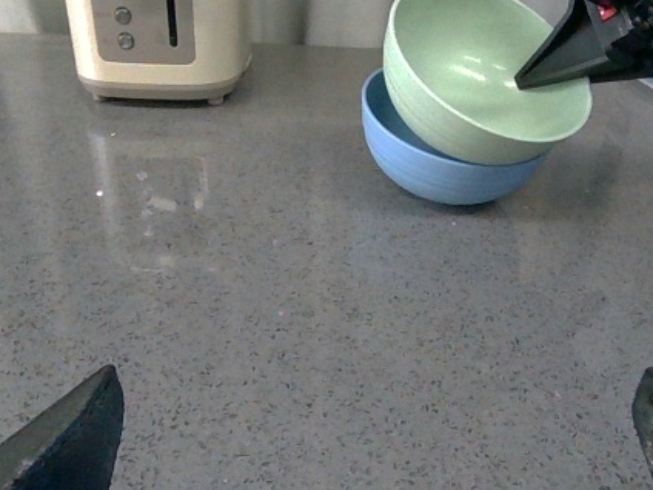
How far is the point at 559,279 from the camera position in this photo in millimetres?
365

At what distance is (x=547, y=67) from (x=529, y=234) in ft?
0.388

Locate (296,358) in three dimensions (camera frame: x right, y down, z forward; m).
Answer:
(-0.014, 0.054, 0.293)

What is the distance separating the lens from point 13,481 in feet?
0.230

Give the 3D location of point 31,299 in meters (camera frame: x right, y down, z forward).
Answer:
(-0.155, 0.029, 0.319)

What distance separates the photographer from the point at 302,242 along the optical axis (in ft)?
1.256

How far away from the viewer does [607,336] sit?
0.322 metres

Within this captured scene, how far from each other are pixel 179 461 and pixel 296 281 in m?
0.133

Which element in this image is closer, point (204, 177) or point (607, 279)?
point (607, 279)

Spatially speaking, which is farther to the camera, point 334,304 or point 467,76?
point 467,76

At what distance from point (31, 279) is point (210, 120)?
257 millimetres

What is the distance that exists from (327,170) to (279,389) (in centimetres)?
23.4

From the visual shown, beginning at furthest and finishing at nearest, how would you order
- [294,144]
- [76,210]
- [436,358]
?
[294,144] > [76,210] > [436,358]

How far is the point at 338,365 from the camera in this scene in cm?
28.9

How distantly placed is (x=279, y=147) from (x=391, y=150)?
14.0cm

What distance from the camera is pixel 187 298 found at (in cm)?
32.8

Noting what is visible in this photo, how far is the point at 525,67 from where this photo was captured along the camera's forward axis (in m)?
0.435

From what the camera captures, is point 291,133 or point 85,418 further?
point 291,133

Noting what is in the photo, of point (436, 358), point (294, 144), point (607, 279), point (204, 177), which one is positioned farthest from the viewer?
point (294, 144)

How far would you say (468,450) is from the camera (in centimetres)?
25.1

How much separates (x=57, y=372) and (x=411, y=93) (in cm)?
25.0

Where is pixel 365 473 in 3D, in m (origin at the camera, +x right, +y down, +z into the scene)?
(0.015, 0.090, 0.238)

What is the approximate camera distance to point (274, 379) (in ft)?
0.918
